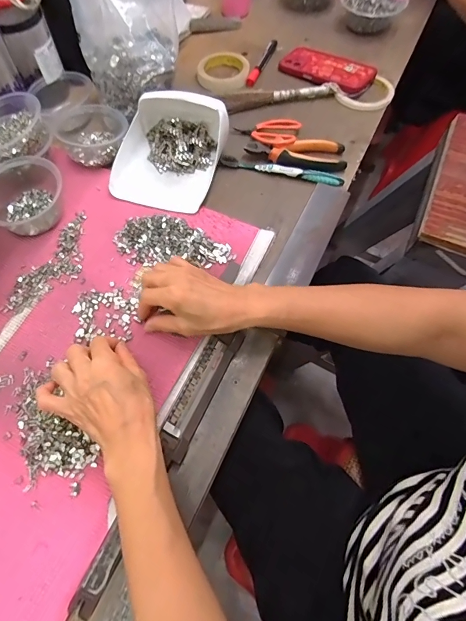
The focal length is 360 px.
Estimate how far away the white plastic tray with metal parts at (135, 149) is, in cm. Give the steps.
Endpoints: (191, 92), (150, 207)
True size ~ 18.4 cm
Size in the image = sqrt((191 - 150)**2 + (207 - 92)**2) = 122 px
Distance = focal length * true size / size in the image = 360 * 18.4 / 122 = 54.3 cm
